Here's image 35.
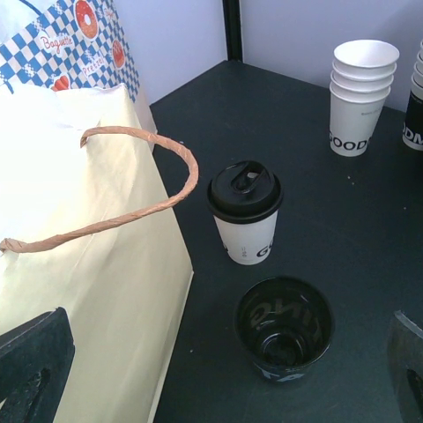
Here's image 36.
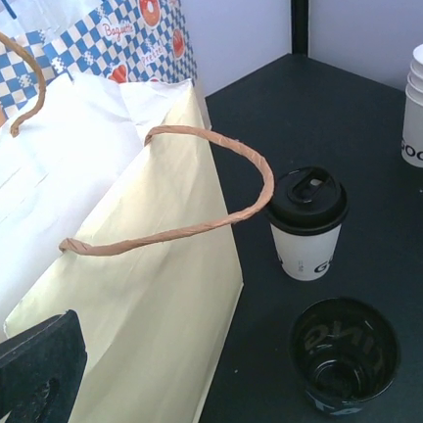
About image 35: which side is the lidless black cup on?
right
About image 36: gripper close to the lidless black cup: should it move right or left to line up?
right
